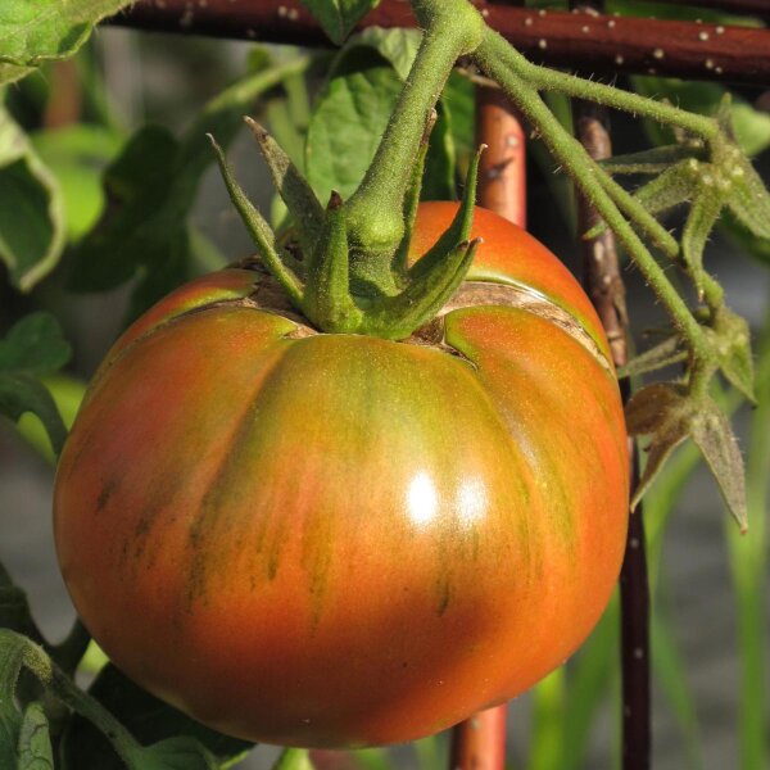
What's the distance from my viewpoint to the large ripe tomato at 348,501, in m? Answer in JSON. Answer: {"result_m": 0.311}
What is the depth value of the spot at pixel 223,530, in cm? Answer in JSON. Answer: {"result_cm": 31.4}
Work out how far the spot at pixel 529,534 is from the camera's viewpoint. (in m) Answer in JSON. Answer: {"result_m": 0.322}
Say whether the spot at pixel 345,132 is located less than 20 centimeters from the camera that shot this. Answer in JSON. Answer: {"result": false}
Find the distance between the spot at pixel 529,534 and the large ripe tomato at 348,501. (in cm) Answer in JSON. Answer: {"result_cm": 3.1}
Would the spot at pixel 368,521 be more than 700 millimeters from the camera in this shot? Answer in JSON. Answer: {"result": false}
